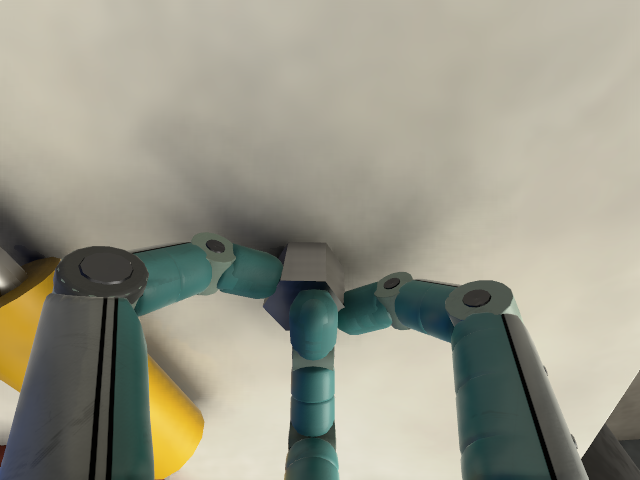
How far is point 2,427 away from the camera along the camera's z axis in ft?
0.813

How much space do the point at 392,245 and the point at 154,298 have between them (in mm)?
93

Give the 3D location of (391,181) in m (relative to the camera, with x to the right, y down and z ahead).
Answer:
(0.028, -0.023, 0.109)

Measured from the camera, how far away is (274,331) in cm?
16.3

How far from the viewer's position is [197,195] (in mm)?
115

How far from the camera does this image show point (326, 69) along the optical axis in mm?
89

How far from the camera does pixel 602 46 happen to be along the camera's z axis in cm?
8.4

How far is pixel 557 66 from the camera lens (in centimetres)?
8.7

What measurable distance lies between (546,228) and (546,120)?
46mm

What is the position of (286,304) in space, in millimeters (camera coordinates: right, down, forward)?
(-13, 26, 113)

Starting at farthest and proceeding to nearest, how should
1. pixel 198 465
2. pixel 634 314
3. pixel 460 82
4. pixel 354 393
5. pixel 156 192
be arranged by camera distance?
pixel 198 465
pixel 354 393
pixel 634 314
pixel 156 192
pixel 460 82

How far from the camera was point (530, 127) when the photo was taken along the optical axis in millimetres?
97

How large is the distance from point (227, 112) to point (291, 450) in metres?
0.122

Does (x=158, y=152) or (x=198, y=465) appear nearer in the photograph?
(x=158, y=152)

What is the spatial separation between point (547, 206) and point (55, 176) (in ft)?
0.642

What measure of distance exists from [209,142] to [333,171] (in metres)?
0.046

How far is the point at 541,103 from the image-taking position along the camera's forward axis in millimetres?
93

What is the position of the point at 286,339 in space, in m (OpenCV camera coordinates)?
(-0.020, 0.058, 0.166)

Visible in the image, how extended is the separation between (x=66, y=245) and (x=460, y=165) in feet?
0.572

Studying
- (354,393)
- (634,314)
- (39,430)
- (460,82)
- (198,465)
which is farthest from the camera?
(198,465)

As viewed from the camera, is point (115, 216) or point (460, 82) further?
point (115, 216)

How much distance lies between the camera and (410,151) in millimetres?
103

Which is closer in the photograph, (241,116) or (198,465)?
(241,116)
